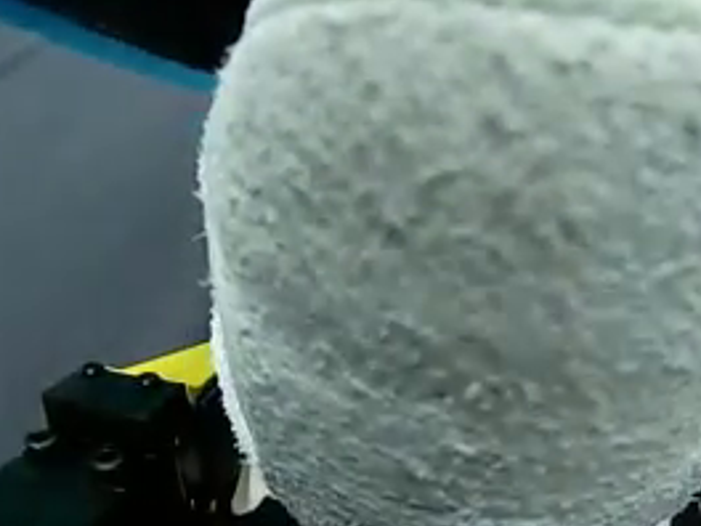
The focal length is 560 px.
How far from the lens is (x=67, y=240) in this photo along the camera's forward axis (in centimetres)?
17.3

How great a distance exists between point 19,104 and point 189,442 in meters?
0.225

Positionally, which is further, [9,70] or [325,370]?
[9,70]

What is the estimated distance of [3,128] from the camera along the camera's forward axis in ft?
0.718

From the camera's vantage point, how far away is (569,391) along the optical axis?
0.155 feet

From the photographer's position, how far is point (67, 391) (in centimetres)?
7.6

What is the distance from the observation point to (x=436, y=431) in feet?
0.172

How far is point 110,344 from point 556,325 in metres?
0.133

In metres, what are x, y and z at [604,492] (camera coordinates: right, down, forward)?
(0.026, 0.027, 0.054)

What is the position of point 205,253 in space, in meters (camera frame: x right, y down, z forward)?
(-0.044, -0.001, 0.169)

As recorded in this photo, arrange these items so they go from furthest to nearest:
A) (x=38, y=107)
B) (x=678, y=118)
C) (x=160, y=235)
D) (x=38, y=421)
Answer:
1. (x=38, y=107)
2. (x=160, y=235)
3. (x=38, y=421)
4. (x=678, y=118)

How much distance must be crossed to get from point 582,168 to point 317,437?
3.9 cm

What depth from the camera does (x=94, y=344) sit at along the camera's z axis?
0.146m

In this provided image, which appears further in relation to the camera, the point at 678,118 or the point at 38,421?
the point at 38,421

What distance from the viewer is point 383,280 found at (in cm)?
4.7

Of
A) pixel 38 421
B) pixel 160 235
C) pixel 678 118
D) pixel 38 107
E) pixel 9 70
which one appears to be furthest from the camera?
pixel 9 70

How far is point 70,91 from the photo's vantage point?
239 mm

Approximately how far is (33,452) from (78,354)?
0.084 m

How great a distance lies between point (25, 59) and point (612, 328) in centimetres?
32.5

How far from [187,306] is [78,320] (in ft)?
0.113

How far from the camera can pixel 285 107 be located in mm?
44

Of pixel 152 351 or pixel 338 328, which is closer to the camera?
pixel 338 328

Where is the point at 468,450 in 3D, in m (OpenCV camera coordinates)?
(0.011, 0.019, 0.053)
